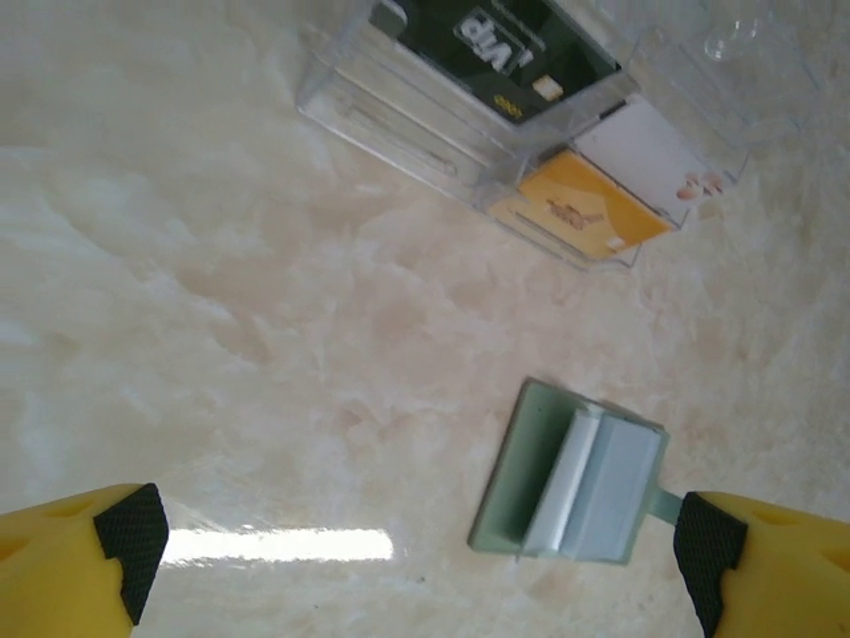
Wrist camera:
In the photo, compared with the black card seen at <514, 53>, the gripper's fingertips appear lower.
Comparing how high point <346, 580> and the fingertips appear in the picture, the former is lower.
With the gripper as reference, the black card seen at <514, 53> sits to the right.
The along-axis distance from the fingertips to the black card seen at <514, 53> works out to 6.2 inches.
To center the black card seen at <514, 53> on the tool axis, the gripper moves 1.4 inches right and 3.0 inches up.
